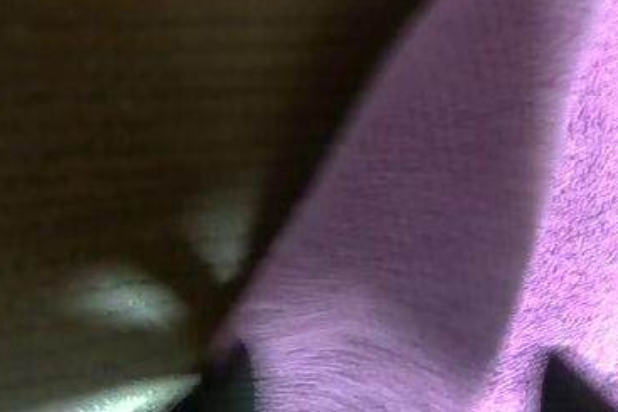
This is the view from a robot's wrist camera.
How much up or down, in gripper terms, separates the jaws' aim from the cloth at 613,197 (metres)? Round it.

0.01 m up.

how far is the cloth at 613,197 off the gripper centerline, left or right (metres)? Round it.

0.05 m to the right.

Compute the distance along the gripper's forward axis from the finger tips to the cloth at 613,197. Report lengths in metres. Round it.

Around 0.05 m.

